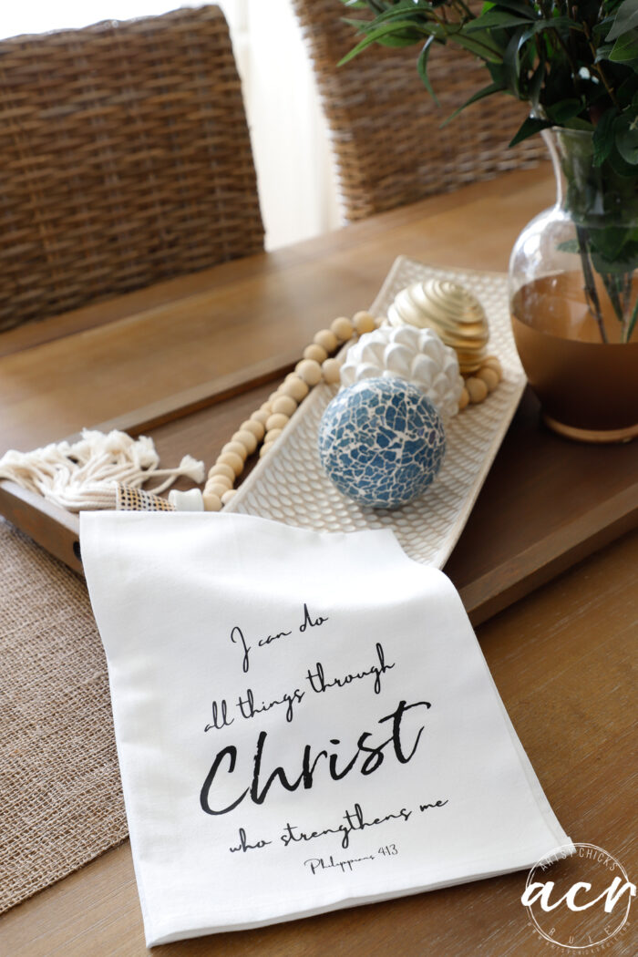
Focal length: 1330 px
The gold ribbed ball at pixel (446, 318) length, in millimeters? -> About 91mm.
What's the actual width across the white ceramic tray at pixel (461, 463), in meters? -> About 0.154m.
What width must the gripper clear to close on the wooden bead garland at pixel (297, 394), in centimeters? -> About 2.5cm.
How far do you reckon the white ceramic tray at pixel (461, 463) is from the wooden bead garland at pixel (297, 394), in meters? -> About 0.178m.
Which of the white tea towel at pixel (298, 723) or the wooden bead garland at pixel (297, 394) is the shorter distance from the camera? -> The white tea towel.
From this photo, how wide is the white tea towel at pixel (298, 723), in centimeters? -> About 29.9cm.
